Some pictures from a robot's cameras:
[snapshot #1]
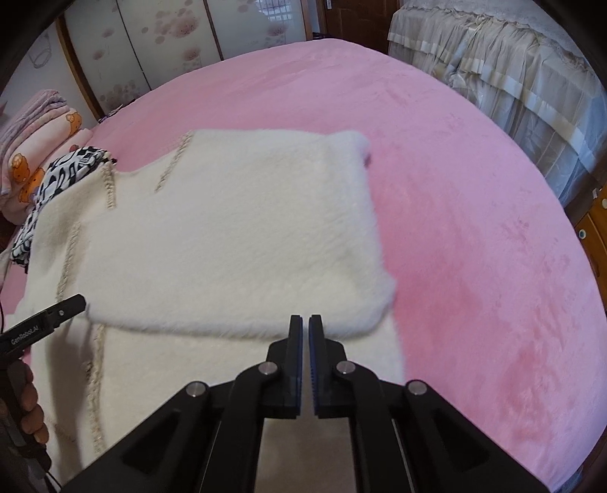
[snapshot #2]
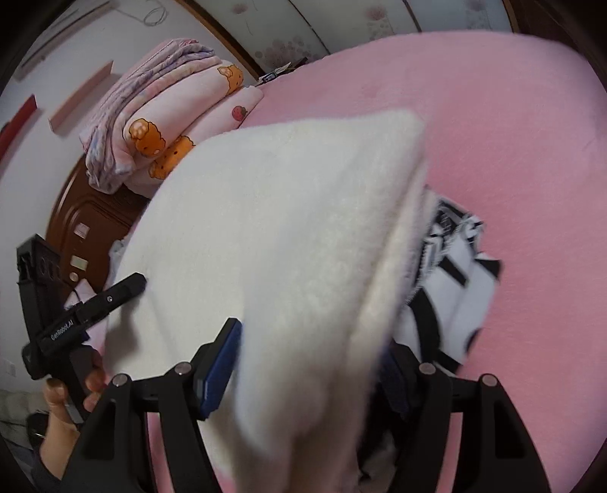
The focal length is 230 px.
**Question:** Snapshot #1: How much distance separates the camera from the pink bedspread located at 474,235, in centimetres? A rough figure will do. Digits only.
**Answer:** 16

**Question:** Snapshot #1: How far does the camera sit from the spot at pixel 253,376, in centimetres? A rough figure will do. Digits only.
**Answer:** 7

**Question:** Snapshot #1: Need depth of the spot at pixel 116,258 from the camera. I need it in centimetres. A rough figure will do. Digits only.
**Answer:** 20

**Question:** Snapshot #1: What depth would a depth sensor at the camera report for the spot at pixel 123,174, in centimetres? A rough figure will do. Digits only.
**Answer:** 29

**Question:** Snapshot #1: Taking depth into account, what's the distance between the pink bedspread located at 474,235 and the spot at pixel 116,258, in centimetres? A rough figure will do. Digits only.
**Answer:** 35

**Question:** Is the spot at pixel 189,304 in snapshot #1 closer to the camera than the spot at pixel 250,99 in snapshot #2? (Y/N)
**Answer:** Y

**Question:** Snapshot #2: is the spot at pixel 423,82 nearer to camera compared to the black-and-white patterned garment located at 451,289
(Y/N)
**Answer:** N

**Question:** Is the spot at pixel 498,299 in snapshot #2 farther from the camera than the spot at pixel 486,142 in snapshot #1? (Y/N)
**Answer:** N

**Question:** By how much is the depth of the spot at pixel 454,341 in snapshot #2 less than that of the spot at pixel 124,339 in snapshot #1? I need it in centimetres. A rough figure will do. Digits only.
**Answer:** 7

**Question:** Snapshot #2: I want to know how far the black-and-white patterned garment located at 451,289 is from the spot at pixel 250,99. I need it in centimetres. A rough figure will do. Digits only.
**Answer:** 105

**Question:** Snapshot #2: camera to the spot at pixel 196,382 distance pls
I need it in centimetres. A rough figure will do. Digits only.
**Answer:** 6

